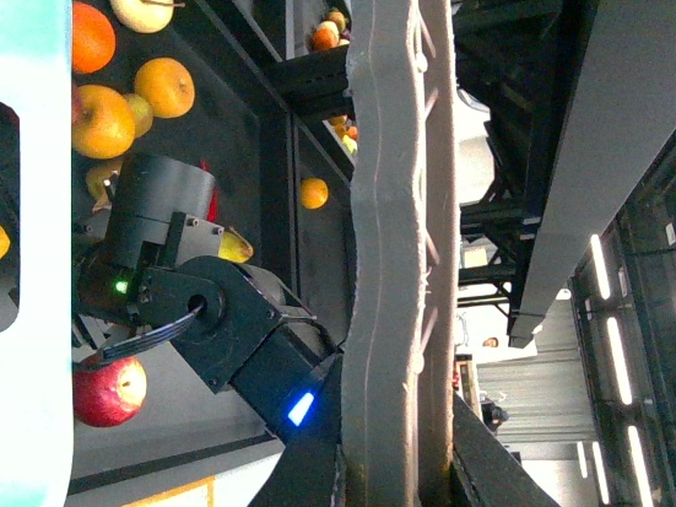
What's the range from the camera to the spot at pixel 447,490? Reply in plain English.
From where the picture was taken, the spot at pixel 447,490 is about 2.8 inches away.
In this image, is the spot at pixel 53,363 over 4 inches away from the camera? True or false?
true
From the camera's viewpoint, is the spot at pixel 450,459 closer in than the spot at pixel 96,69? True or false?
true
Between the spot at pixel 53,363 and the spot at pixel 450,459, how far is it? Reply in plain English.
The spot at pixel 53,363 lies at a distance from the spot at pixel 450,459 of about 8.4 inches.
